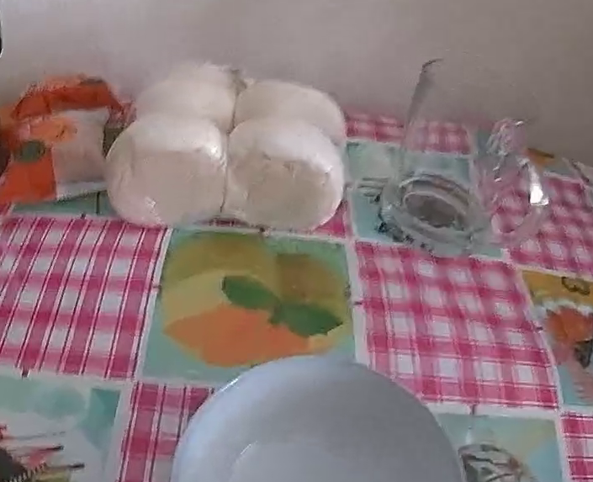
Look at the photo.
Estimate the real-world distance between the spot at <301, 269> and the spot at <2, 463>.
A: 29.0 cm
B: 40.9 cm
C: 14.6 cm
D: 20.6 cm
D
Tell me the distance from the viewpoint to the spot at <113, 345>.
A: 12.1 cm
B: 26.4 cm
B
Say the depth of the spot at <563, 121>.
A: 51.3 cm
B: 99.2 cm
A
